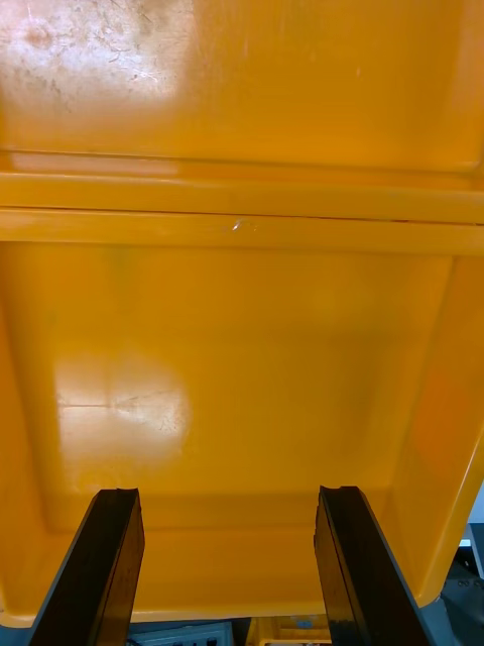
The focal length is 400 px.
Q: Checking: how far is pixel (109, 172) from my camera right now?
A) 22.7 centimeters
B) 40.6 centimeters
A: A)
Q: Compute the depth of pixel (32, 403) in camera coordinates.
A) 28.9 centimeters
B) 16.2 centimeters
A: A)
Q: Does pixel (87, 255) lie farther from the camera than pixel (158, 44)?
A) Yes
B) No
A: A)
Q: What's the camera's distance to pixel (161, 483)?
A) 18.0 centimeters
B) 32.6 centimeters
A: B)
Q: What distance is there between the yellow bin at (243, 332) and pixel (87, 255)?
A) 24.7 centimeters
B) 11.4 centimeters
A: B)
